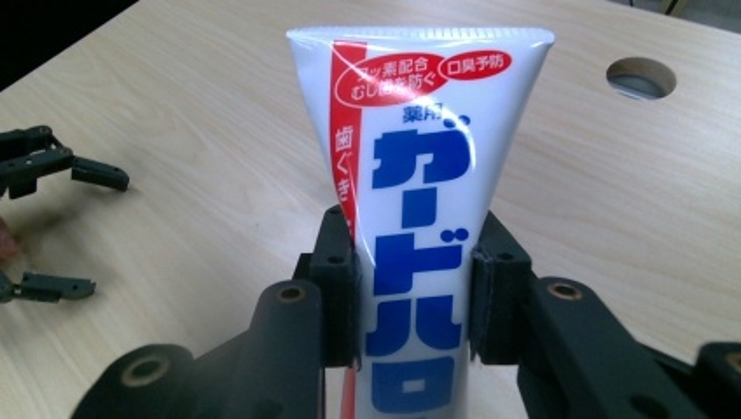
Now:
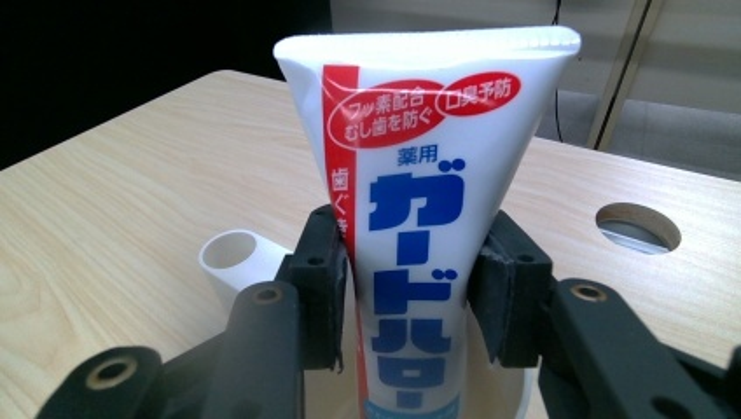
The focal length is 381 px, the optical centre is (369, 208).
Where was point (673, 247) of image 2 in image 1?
[667, 94]
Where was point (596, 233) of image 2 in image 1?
[605, 84]
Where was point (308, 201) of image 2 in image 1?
hidden
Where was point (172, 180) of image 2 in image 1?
[245, 32]
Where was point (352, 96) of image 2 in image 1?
moved
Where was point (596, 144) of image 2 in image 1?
[672, 4]
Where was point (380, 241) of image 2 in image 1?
moved
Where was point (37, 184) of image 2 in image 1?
[135, 34]
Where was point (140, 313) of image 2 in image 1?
[242, 132]
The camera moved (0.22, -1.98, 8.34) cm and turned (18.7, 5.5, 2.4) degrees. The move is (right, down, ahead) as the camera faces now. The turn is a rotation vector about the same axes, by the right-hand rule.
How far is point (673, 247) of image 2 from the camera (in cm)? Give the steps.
Match in image 1: (667, 94)
Lens distortion: small
Corrected for the turn = (667, 94) rotated by (-18.7, -5.5, -2.4) degrees = (599, 214)
Parallax in x = 599 − 673 = -74 px
Pixels from centre = 599 − 369 = 230 px
Depth = (focal length × move right − pixels from centre × move ahead) / parallax = (381 × 0.22 − 230 × 8.34) / (-74) = (83.82 − 1918.2) / (-74) = -1834.38 / (-74) = 24.8 cm
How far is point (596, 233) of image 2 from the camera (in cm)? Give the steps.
Match in image 1: (605, 84)
Lens distortion: small
Corrected for the turn = (605, 84) rotated by (-18.7, -5.5, -2.4) degrees = (544, 207)
Parallax in x = 544 − 596 = -52 px
Pixels from centre = 544 − 369 = 175 px
Depth = (focal length × move right − pixels from centre × move ahead) / parallax = (381 × 0.22 − 175 × 8.34) / (-52) = (83.82 − 1459.5) / (-52) = -1375.68 / (-52) = 26.5 cm
